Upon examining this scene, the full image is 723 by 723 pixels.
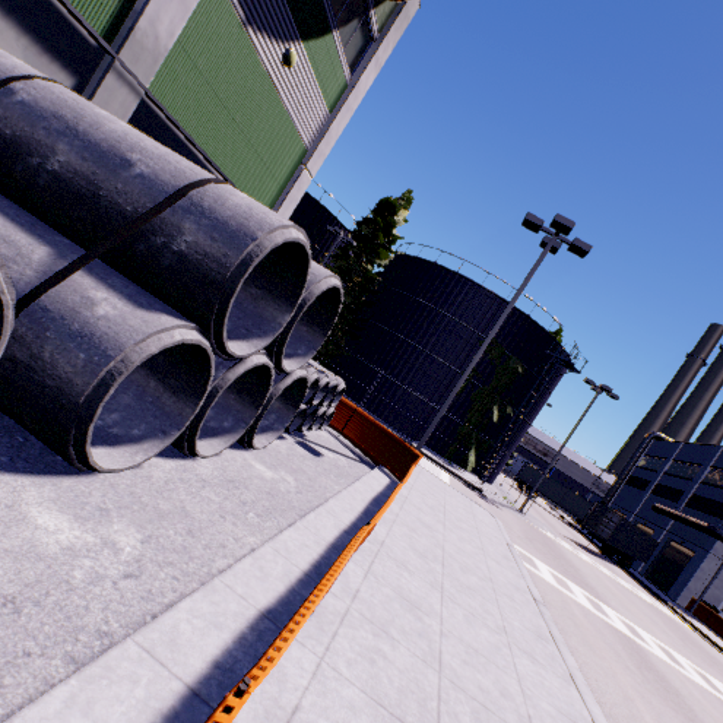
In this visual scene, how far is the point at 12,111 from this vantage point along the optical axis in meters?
6.40

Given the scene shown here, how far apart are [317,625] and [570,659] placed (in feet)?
19.9

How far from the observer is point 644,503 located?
52366 mm

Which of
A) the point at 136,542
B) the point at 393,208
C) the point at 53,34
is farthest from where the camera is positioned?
the point at 393,208

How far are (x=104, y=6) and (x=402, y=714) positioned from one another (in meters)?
12.2

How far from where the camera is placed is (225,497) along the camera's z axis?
6553mm

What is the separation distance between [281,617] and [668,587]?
48.7 metres

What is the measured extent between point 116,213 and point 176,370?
2.04 m

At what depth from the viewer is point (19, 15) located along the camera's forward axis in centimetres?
820

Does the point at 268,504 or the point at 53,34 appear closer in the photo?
the point at 268,504

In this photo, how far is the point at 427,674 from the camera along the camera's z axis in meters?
4.89

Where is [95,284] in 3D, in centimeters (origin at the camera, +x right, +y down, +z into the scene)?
(-288, -81, 520)

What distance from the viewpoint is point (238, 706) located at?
66.5 inches

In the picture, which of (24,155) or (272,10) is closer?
(24,155)

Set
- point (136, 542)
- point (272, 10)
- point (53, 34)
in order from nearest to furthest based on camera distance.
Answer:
point (136, 542), point (53, 34), point (272, 10)

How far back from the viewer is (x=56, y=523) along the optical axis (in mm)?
4066

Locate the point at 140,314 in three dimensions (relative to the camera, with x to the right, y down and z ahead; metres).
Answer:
(-2.34, -0.47, 5.06)

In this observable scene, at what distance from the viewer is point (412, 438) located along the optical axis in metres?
34.1

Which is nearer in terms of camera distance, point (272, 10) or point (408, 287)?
point (272, 10)

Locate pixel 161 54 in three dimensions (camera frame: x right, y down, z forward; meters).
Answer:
(-4.22, -6.42, 10.47)

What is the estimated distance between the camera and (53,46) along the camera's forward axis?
348 inches

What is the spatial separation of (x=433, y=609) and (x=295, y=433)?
7.33 meters

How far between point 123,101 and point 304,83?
6.86 metres
